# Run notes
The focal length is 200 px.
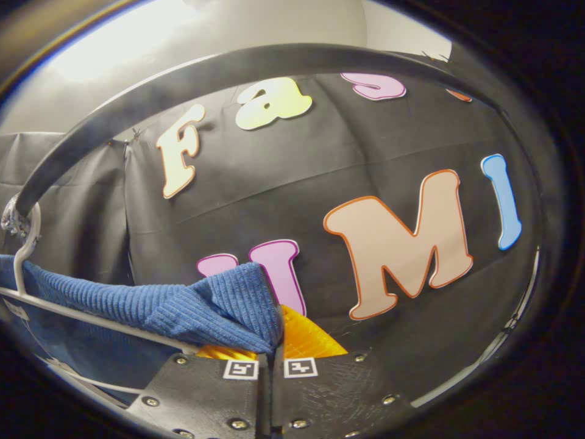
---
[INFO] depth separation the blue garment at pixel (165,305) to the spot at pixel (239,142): 40.3 cm
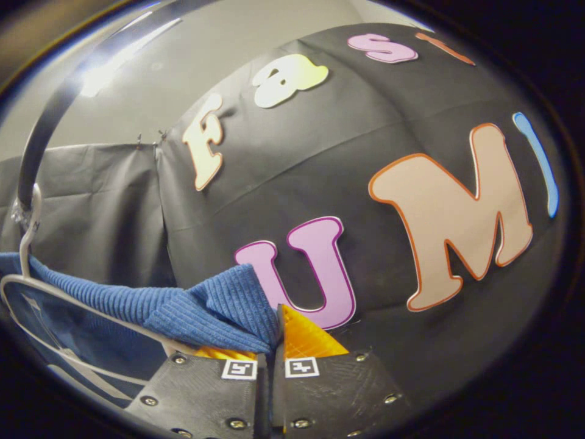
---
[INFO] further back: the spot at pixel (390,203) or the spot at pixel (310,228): the spot at pixel (310,228)
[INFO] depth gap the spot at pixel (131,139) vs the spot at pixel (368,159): 34.2 cm
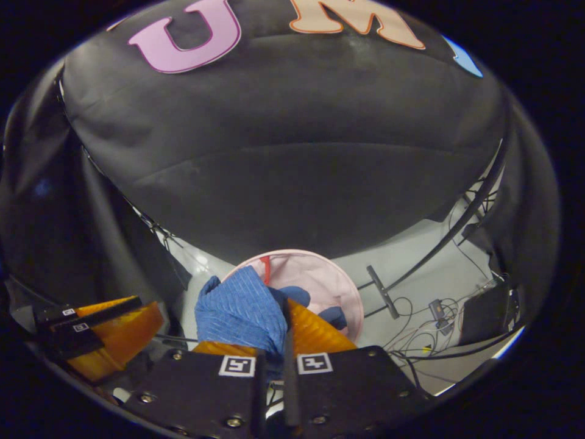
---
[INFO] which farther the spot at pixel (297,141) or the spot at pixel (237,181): the spot at pixel (237,181)
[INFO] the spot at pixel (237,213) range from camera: 63.9 cm
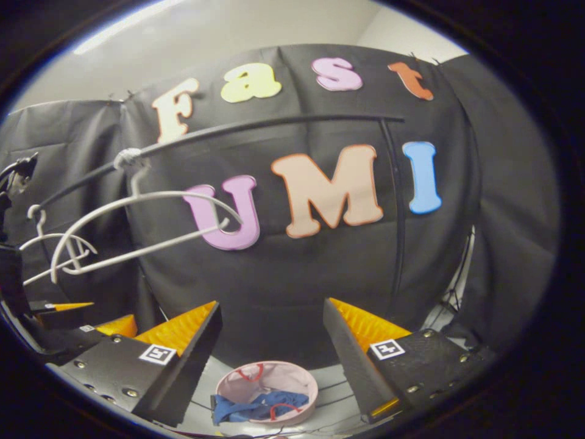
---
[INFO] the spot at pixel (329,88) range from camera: 57.4 cm
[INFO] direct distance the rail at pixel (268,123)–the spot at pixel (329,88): 52.8 cm
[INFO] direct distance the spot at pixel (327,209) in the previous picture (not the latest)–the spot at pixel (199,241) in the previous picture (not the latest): 54.6 cm
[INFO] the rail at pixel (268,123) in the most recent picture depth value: 27.3 cm
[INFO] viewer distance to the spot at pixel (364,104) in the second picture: 31.8 cm
